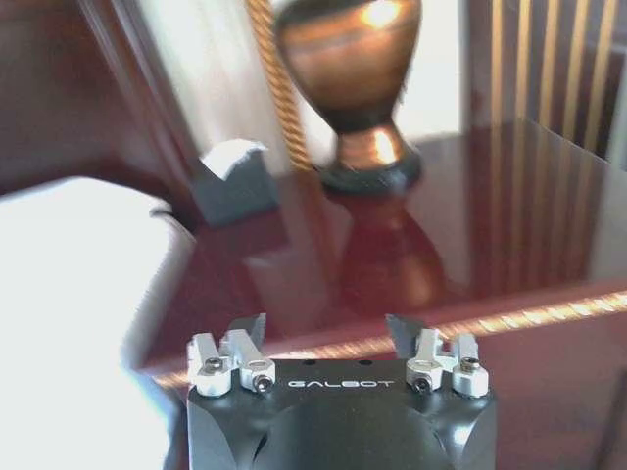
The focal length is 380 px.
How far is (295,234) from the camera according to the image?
536 millimetres

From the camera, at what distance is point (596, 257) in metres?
0.388

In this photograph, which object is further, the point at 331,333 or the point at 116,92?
the point at 116,92

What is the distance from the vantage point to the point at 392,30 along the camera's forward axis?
0.453 meters

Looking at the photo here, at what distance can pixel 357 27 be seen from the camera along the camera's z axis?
440mm

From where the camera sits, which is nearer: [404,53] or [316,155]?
[404,53]

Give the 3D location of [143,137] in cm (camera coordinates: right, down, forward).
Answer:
(-29.1, -17.5, 67.2)

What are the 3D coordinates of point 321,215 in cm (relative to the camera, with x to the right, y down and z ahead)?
(1.9, -3.1, 56.4)

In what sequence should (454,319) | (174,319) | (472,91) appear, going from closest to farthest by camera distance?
(454,319) < (174,319) < (472,91)

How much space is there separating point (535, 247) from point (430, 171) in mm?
235

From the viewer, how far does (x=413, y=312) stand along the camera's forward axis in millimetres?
375

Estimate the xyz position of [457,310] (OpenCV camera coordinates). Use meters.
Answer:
(0.143, 0.071, 0.369)

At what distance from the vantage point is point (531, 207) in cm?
48.0

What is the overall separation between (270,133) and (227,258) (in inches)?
12.59

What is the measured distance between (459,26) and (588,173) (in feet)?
1.053

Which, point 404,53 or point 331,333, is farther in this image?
point 404,53

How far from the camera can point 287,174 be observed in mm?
728

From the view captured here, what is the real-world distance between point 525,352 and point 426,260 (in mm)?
143

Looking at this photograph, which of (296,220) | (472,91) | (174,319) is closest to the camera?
(174,319)

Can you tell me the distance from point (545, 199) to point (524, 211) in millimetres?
42

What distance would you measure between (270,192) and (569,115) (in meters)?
0.615

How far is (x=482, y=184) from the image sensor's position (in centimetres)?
54.9

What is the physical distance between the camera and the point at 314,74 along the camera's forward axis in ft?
1.569
